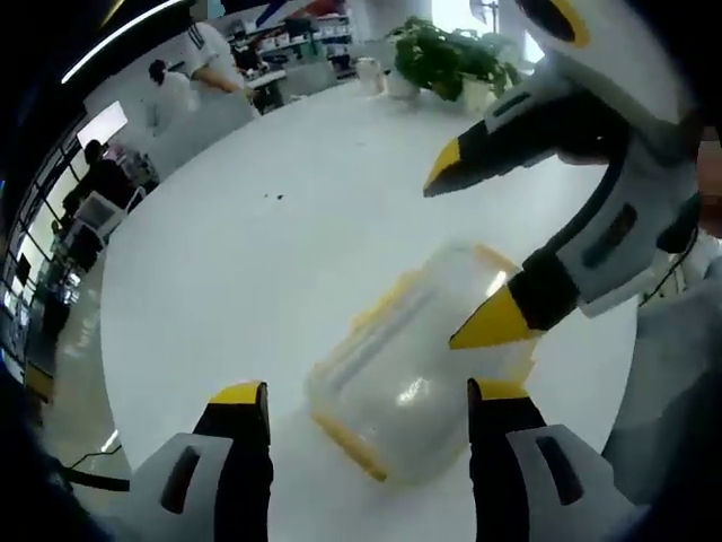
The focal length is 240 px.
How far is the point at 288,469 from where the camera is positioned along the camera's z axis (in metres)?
0.156

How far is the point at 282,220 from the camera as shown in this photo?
0.336 meters

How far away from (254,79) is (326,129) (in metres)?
3.148

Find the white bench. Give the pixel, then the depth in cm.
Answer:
(260, 248), 30.9 cm

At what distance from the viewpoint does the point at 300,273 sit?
0.278 metres

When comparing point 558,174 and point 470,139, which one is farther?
point 558,174

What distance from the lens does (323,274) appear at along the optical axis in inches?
10.80

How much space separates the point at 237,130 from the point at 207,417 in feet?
3.151

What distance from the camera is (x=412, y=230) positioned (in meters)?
0.298

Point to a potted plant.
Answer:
(452, 62)

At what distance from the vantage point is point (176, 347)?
0.766ft

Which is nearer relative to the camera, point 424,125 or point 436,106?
point 424,125

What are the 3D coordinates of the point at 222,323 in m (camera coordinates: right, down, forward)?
(-0.177, 0.064, 0.249)

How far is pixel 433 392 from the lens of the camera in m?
0.191

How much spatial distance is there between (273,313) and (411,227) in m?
0.198

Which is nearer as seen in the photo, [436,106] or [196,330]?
[196,330]

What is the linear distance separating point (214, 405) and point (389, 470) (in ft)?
0.543

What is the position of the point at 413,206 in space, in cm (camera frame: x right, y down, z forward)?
(6.4, -9.1, 32.4)

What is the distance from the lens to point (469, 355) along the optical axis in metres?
0.205
